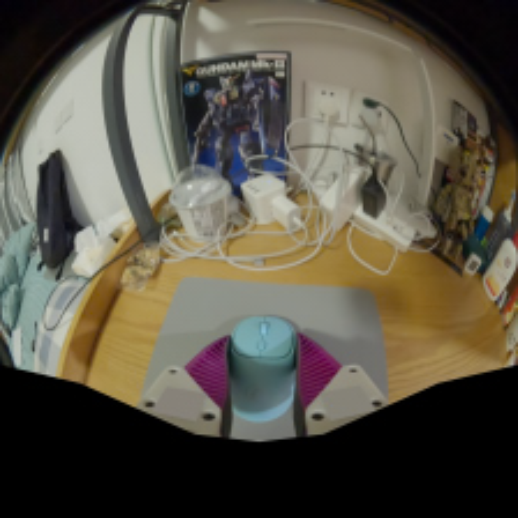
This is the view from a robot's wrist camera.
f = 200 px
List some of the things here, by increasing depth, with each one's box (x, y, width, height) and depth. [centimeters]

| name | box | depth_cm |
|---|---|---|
| gray mouse pad | [143, 278, 245, 120] | 21.6 |
| Gundam model box | [180, 51, 111, 146] | 26.2 |
| clear plastic cup | [169, 164, 62, 76] | 26.5 |
| crumpled plastic wrapper | [120, 243, 40, 48] | 27.0 |
| white wall socket | [305, 81, 44, 44] | 27.4 |
| white wall socket | [349, 90, 39, 44] | 27.9 |
| white power strip | [354, 206, 62, 46] | 28.0 |
| white power adapter | [317, 95, 23, 25] | 28.2 |
| white power adapter | [319, 166, 49, 65] | 28.9 |
| white power adapter | [271, 197, 30, 34] | 29.7 |
| white power adapter | [240, 173, 47, 51] | 31.3 |

